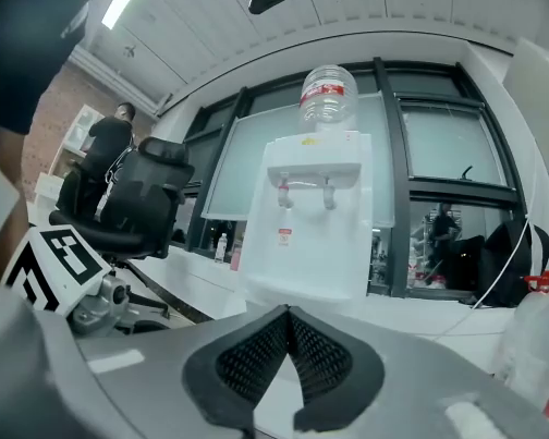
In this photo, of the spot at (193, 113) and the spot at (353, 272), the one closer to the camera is the spot at (353, 272).
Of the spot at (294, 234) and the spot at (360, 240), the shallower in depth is the spot at (360, 240).
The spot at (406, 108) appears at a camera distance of 93.5 centimetres.
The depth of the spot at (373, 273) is 83.7 centimetres.
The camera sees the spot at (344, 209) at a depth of 35.2 centimetres.
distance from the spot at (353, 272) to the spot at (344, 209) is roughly 14.1 centimetres
